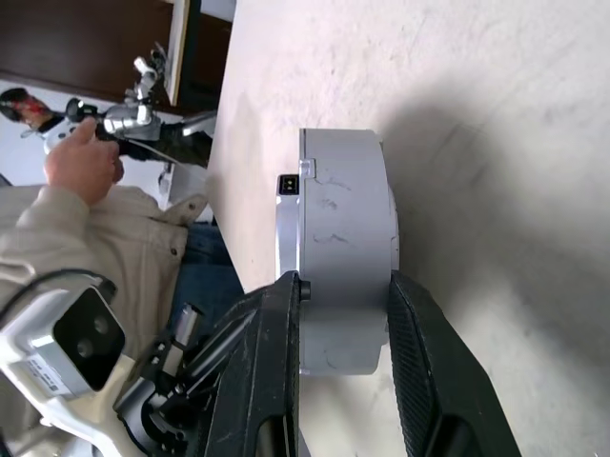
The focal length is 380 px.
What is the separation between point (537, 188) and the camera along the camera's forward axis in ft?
0.335

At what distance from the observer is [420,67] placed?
0.494 feet

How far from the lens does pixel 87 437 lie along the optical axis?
0.170m

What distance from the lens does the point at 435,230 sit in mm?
140

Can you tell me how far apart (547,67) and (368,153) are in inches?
2.06

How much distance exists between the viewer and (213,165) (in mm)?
635

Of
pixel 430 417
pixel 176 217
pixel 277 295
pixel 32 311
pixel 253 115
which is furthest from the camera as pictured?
pixel 176 217

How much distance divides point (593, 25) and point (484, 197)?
0.164ft

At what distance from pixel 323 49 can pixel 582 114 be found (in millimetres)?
177

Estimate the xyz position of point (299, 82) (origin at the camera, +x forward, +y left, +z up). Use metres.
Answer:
(0.271, 0.002, 0.103)

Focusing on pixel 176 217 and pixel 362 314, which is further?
pixel 176 217

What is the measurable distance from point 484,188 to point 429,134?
35 mm

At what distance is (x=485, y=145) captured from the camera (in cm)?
11.9

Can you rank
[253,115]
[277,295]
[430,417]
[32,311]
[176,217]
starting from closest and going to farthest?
[430,417]
[277,295]
[32,311]
[253,115]
[176,217]

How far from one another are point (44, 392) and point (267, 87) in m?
0.284

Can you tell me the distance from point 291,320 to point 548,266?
7.2 cm

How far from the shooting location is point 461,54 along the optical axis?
0.130 m

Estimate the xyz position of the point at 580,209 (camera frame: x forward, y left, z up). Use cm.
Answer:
(9.2, -6.8, 0.4)

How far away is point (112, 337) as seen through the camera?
183mm

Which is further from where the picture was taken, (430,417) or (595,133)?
(595,133)

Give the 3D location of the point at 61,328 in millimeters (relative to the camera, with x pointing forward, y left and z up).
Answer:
(159, 103, -45)

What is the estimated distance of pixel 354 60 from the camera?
0.661ft

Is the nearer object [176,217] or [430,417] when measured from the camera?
[430,417]
